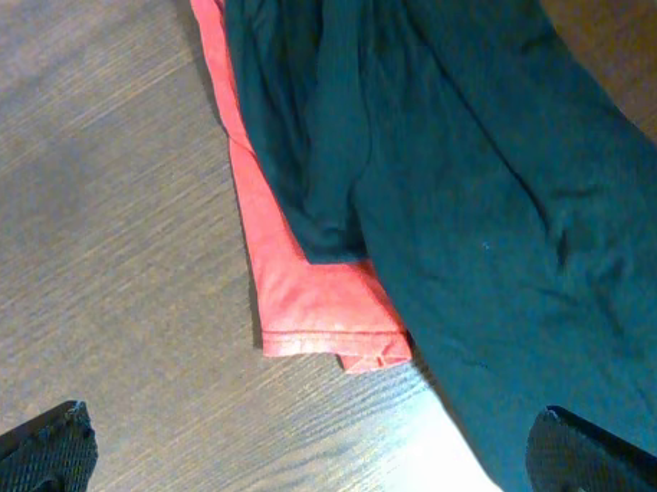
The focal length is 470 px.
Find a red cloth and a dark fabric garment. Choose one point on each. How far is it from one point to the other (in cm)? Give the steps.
Red cloth: at (325, 311), depth ≈ 29.9 cm
Dark fabric garment: at (456, 158), depth ≈ 28.8 cm
Gap in the image plane ≈ 12.5 cm
Depth gap = 29.9 − 28.8 = 1.1 cm
Total distance = √(gap in the image plane² + depth gap²) = √(12.5² + 1.1²) = 12.5 cm
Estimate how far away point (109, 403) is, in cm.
29.7
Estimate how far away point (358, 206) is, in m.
0.280
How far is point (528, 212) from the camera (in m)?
0.288
